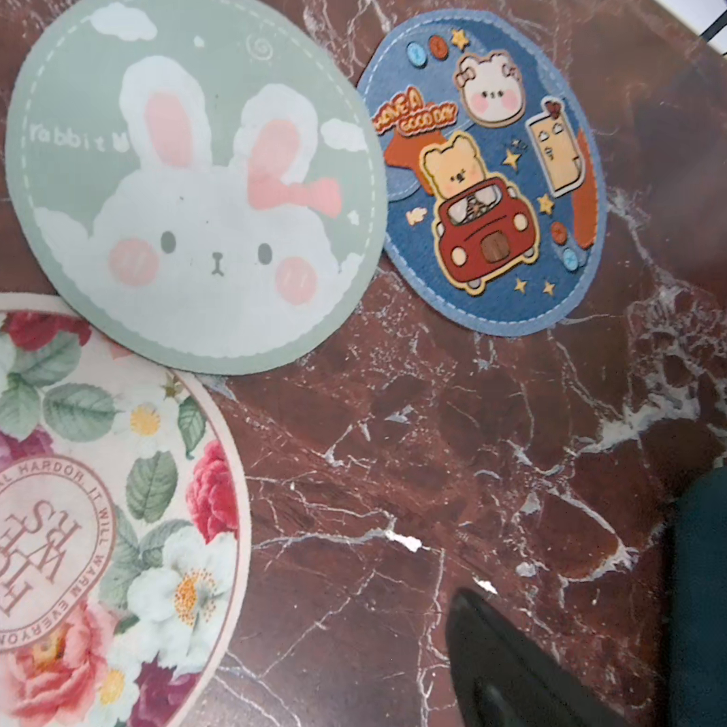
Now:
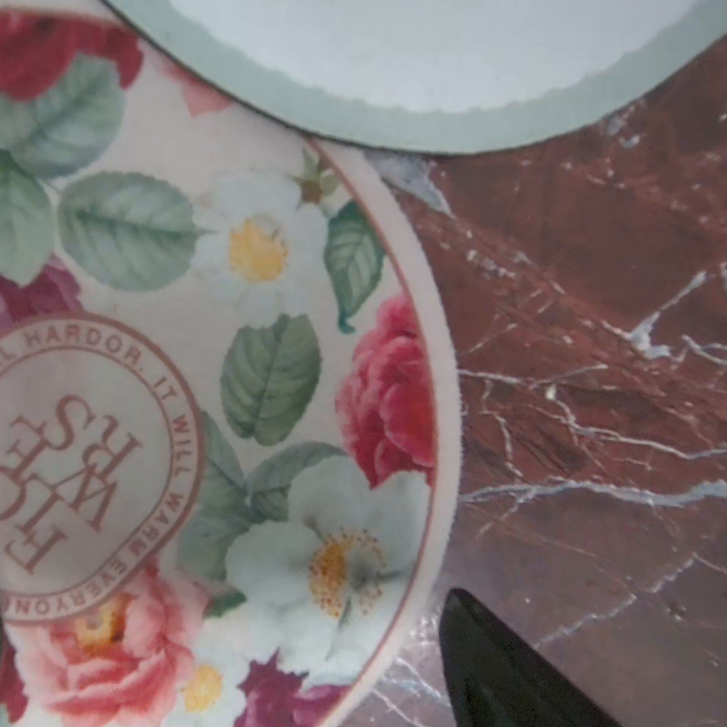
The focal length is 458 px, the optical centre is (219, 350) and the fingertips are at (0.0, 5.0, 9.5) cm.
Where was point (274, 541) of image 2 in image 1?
[155, 580]
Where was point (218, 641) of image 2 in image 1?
[122, 650]
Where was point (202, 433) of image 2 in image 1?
[115, 518]
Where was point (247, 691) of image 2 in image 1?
[140, 685]
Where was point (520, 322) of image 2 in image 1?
[273, 451]
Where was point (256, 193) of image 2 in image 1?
[144, 393]
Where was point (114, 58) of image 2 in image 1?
[77, 333]
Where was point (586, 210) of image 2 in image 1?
[296, 398]
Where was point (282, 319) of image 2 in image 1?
[157, 453]
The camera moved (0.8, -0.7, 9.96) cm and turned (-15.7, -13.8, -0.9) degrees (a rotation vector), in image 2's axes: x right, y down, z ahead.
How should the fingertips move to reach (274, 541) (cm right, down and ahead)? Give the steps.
Match in image 1: (155, 580)
Lens distortion: small, but non-square pixels can throw off triangulation
Estimated depth ≈ 10.5 cm
Right of the camera ≈ 1.3 cm
Down from the camera ≈ 4.1 cm
Offset = (right, down, depth) − fingertips = (1.3, 4.1, 10.5) − (0.0, 5.0, 9.5) = (1.3, -0.9, 1.0) cm
Between the fingers? maybe
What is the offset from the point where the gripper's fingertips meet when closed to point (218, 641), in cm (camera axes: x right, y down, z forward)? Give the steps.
Match in image 1: (122, 650)
Lens distortion: small
With the camera's turn undone = (122, 650) rotated by (15.7, 13.8, 0.9) degrees = (236, 490)
Disparity in y = 490 − 641 = -151 px
Pixels from centre = 490 − 350 = 140 px
Depth = (focal length × move down − pixels from centre × move ahead) ÷ disparity = (458 × (-0.7) − 140 × 9.96) ÷ (-151) = (-320.6 − 1394.4) ÷ (-151) = -1715 ÷ (-151) = 11.4 cm
Right of the camera ≈ 0.0 cm
Down from the camera ≈ 6.8 cm
Offset = (right, down, depth) − fingertips = (0.0, 6.8, 11.4) − (0.0, 5.0, 9.5) = (0.0, 1.8, 1.9) cm
Between the fingers? no
